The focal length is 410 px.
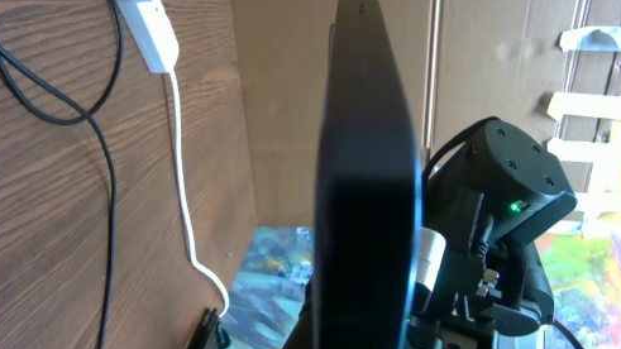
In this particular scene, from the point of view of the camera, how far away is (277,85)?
3.060 feet

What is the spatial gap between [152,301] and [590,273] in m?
1.070

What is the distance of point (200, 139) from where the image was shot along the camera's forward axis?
0.695 m

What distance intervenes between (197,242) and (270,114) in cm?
39.1

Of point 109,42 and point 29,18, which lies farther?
point 109,42

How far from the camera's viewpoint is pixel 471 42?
85.0 cm

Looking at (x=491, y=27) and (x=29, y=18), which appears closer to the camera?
(x=29, y=18)

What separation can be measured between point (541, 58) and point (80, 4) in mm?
835

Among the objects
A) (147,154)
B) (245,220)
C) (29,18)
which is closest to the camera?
(29,18)

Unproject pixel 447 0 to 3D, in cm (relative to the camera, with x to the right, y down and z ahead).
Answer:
(27.6, -35.1, 82.5)

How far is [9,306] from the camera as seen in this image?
316mm

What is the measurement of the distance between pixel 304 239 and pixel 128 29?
2.390 ft

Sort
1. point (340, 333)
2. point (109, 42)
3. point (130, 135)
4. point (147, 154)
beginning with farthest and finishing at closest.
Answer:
point (147, 154), point (130, 135), point (109, 42), point (340, 333)

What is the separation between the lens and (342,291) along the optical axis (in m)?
0.053

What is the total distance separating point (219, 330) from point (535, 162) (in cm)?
58.8

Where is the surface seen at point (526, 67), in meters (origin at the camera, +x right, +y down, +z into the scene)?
(0.460, -0.227, 0.855)

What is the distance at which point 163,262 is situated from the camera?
560mm

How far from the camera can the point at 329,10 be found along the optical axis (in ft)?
2.824

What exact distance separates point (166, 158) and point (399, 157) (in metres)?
0.565

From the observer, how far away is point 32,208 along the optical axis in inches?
13.44

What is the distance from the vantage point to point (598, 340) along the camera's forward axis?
43.38 inches

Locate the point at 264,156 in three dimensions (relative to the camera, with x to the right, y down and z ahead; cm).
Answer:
(-10.9, -4.4, 100.4)

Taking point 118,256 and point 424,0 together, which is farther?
point 424,0
